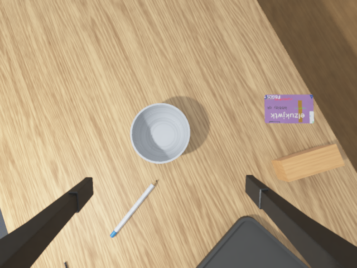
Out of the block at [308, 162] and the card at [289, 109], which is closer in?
the block
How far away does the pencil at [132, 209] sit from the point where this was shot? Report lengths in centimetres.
41.6 centimetres
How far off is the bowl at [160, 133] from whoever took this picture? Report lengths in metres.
0.431 metres
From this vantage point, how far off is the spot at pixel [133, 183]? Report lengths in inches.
16.9 inches
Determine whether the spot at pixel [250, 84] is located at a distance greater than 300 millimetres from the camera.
yes
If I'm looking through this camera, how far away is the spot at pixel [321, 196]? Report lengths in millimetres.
390 millimetres
